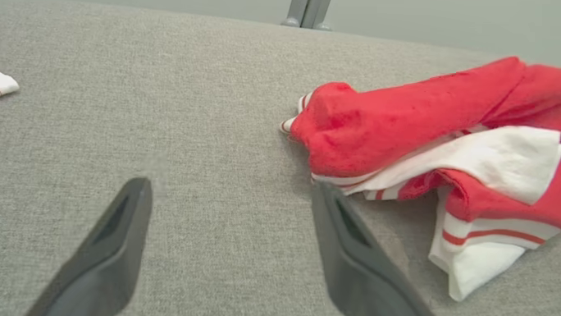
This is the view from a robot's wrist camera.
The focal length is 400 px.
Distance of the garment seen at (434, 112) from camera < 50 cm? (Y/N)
Y
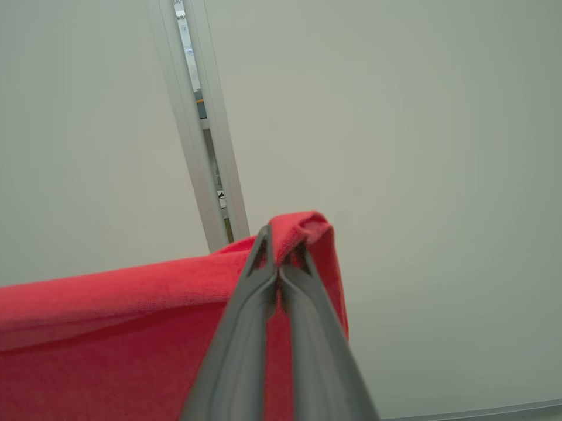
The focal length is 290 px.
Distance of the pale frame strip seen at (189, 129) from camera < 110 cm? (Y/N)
Y
